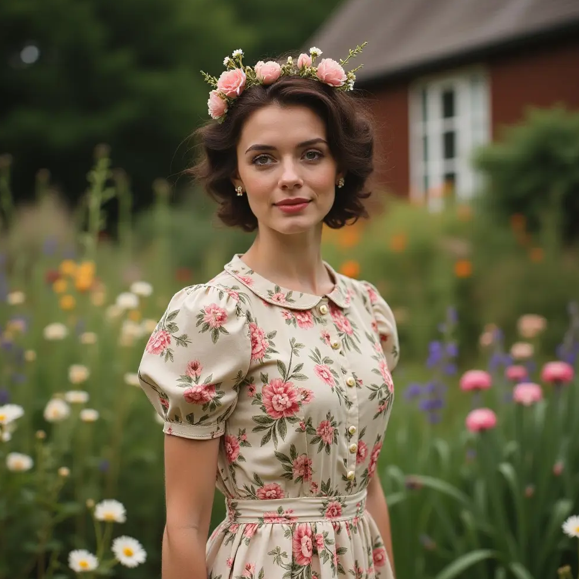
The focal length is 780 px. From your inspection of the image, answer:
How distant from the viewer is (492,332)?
3.53 m

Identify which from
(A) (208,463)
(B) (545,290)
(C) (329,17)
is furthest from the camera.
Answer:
(C) (329,17)

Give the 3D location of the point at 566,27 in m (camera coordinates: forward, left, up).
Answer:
(8.78, -3.10, 2.93)

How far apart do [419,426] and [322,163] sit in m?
2.10

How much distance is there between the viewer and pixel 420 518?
9.39 ft

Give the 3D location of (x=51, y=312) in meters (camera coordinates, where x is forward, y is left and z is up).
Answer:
(4.11, 1.25, -0.12)

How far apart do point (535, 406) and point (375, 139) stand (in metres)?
1.66

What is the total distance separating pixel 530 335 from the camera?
358 cm

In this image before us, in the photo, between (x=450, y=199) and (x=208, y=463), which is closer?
(x=208, y=463)

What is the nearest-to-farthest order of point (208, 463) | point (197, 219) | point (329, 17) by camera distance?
point (208, 463)
point (197, 219)
point (329, 17)

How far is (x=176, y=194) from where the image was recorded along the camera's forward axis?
19029mm

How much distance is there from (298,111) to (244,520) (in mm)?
881

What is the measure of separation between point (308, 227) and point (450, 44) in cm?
928

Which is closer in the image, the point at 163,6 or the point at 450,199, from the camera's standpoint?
the point at 450,199

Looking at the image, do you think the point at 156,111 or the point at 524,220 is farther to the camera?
the point at 156,111

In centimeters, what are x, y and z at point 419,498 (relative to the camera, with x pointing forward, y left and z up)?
(294, -49, -79)

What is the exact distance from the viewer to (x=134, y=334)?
3152 mm

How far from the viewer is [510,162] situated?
729 centimetres

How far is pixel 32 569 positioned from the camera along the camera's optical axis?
288 centimetres

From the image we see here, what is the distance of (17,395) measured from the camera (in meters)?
3.23

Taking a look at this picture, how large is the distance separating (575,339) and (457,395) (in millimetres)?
1253

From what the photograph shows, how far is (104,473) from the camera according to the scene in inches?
124

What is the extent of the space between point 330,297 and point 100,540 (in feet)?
3.68
